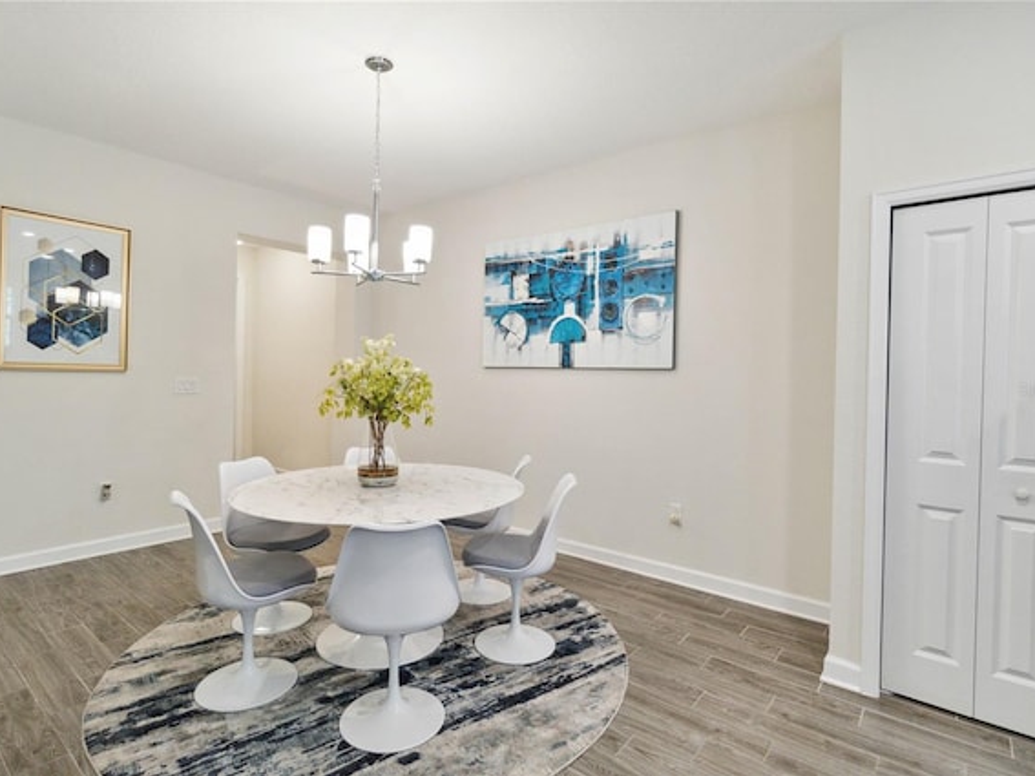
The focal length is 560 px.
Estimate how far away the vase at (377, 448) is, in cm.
248.2
